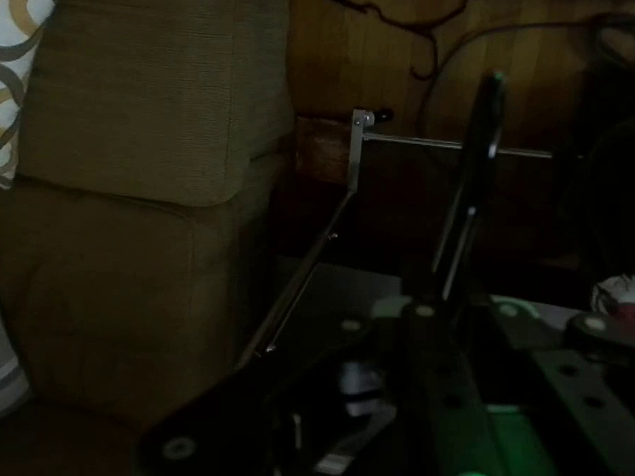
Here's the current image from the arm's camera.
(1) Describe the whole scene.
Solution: This is a dimly lit indoor space with a brownish upholstered sofa on the left and parts of patterned cushions at the left edge. A wooden floor with dark cords or wire-like items on it is at the top, next to a thin metal frame. Dark gripper parts with some green areas fill the lower right.
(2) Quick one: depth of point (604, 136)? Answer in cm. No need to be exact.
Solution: 93
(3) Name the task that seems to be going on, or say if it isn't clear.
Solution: Unclear; perhaps moving through a dim room
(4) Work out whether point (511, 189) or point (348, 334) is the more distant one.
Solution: point (511, 189)
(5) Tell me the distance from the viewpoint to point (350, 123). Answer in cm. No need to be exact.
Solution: 119
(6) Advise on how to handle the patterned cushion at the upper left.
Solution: Grip it gently by an edge or corner, since it looks soft, and lift it clear of the sofa.
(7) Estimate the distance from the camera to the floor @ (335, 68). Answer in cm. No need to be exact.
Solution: 116
